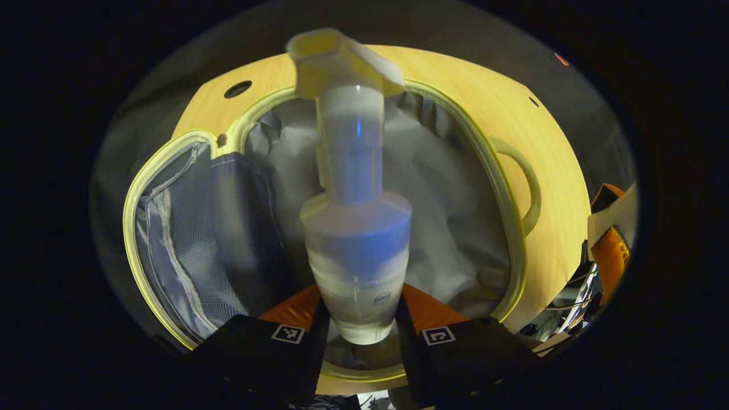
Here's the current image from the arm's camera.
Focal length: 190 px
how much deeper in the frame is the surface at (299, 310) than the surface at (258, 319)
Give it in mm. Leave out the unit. 24
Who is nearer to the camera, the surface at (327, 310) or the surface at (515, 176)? surface at (327, 310)
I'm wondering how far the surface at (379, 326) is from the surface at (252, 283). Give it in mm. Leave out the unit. 98
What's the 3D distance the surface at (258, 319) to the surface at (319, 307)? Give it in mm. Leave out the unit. 43
